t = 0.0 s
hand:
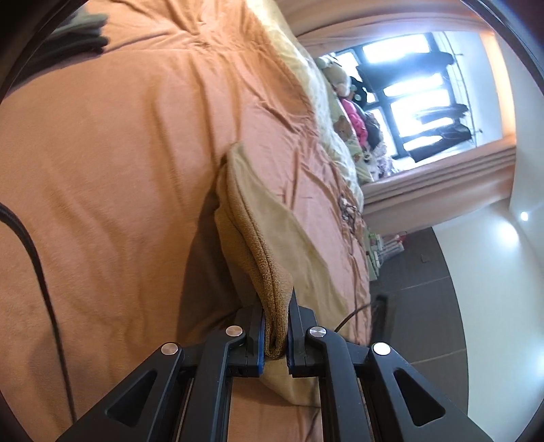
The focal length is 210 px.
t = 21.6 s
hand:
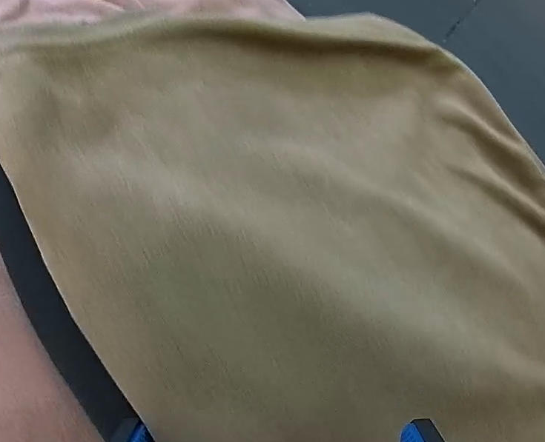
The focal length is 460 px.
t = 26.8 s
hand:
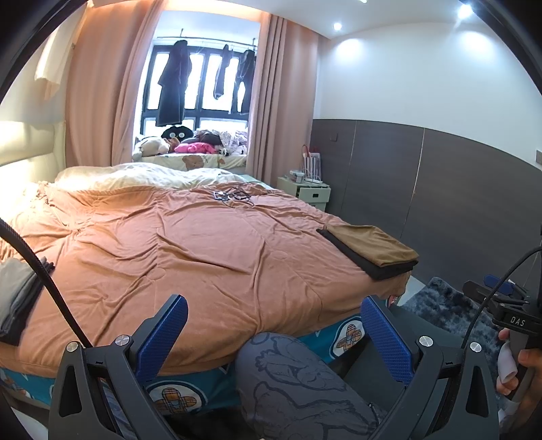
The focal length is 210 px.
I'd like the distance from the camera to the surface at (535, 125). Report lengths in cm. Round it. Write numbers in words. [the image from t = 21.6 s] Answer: Ninety-four centimetres.
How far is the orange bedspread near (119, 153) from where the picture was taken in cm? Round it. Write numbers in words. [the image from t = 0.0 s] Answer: Fifteen centimetres.
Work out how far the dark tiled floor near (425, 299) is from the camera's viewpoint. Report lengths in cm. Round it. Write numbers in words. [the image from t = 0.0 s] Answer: One hundred forty centimetres.
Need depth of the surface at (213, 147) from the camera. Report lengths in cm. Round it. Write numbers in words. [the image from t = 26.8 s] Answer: One hundred ninety-five centimetres.
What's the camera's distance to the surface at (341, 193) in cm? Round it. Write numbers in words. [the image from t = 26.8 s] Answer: One hundred ninety-six centimetres.
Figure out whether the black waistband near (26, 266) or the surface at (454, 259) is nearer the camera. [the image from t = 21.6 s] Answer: The black waistband near (26, 266).
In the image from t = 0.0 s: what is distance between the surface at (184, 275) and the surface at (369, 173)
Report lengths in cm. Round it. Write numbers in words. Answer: One hundred seventy-nine centimetres.
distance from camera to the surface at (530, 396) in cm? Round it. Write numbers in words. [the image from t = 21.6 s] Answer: Fifteen centimetres.
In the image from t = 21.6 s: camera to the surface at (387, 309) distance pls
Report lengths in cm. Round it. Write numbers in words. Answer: Fifteen centimetres.
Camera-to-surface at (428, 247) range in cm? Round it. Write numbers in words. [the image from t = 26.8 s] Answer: One hundred twenty-five centimetres.
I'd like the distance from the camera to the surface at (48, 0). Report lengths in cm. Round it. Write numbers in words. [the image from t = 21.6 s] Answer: Twenty-three centimetres.
